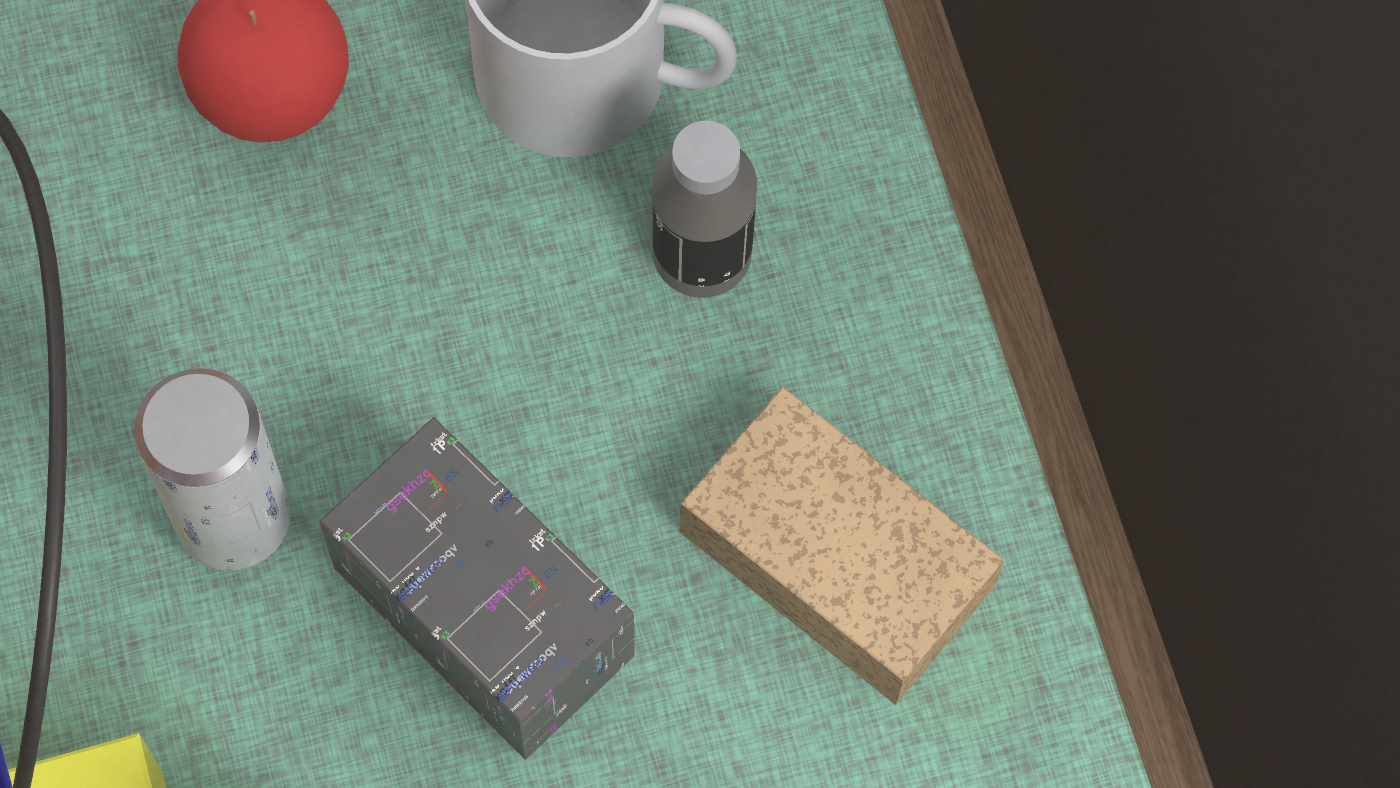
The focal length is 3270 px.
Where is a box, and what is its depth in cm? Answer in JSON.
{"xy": [479, 587], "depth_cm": 142.1}
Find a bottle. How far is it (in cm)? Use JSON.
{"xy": [703, 211], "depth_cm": 146.2}
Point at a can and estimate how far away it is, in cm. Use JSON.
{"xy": [213, 468], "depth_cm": 137.5}
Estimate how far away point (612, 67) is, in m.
1.489
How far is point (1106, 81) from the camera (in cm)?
200.8
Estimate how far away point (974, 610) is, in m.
1.495
